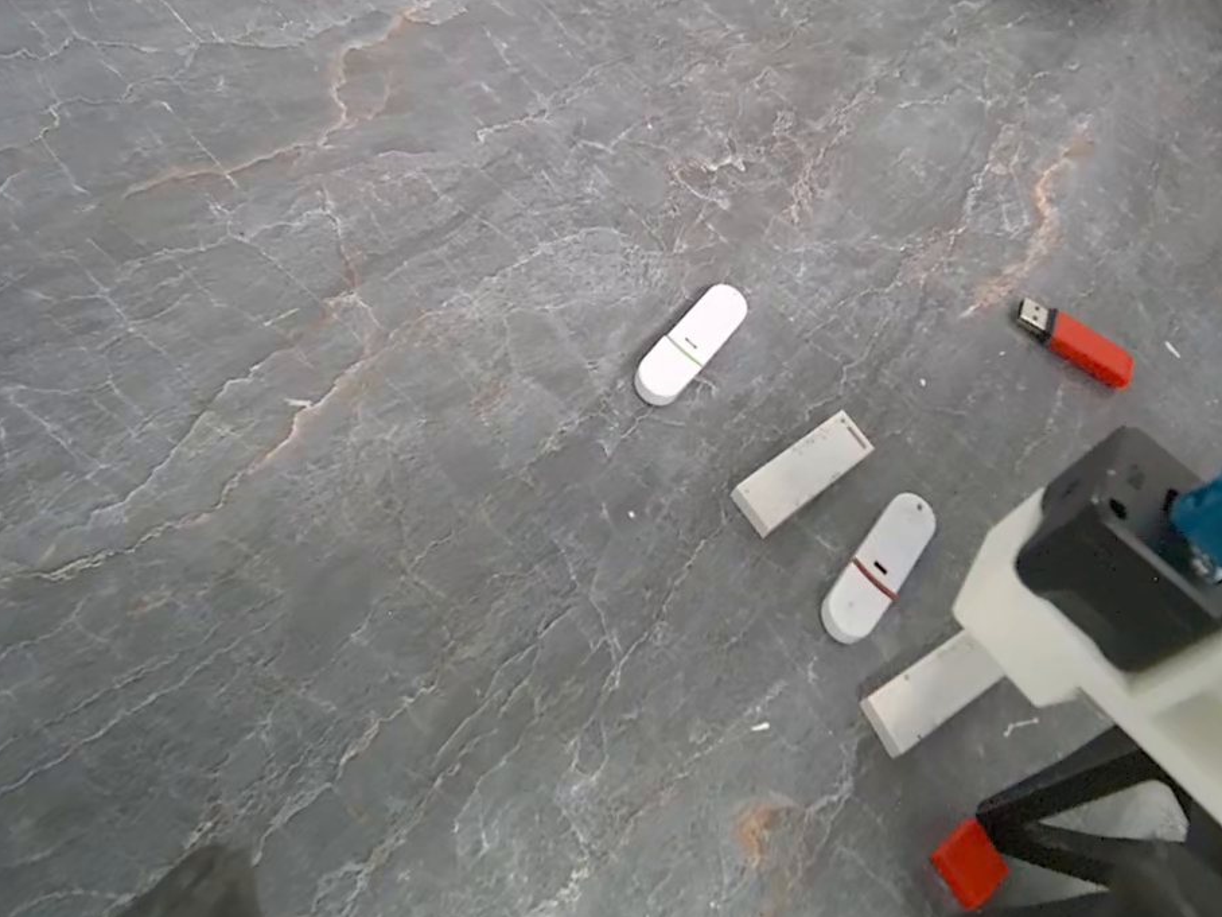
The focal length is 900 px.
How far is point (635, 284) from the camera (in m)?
0.340
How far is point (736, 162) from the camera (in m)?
0.393
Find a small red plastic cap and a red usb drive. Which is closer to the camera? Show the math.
Small red plastic cap: pixel (968, 858), depth ≈ 26.1 cm
Red usb drive: pixel (1075, 342), depth ≈ 38.7 cm
Comparison: 26.1 < 38.7
Closer: small red plastic cap
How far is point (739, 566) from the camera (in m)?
0.294
